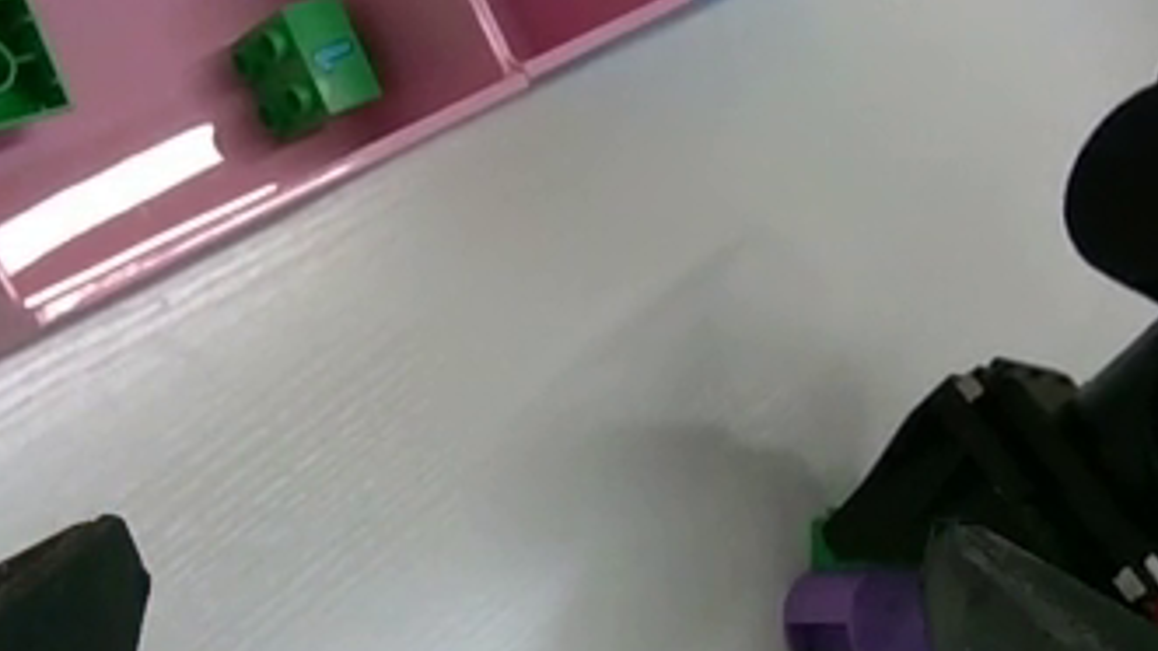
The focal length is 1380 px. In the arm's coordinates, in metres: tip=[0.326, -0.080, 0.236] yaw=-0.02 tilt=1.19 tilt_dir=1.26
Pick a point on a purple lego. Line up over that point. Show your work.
Purple lego: pixel (848, 610)
Where the gripper would land: (6, 635)
Offset right in the picture ≈ 0.275 m
Offset up in the picture ≈ 0.013 m
Picture right, in the arm's axes = (cos(yaw), sin(yaw)) = (cos(-0.02), sin(-0.02)) = (1.000, -0.020)
Picture up, in the arm's axes = (-sin(yaw), cos(yaw)) = (0.020, 1.000)
Move = offset right × picture right + offset up × picture up = 0.275 × (1.000, -0.020) + 0.013 × (0.020, 1.000) = (0.275, 0.007) m
New position = tip + move = (0.326, -0.080) + (0.275, 0.007) = (0.601, -0.073) m
Length of the move = √(0.275² + 0.007²) = 0.275 m
Lined up before the move (within 0.02 m)? 0.275 ≥ 0.02, so no
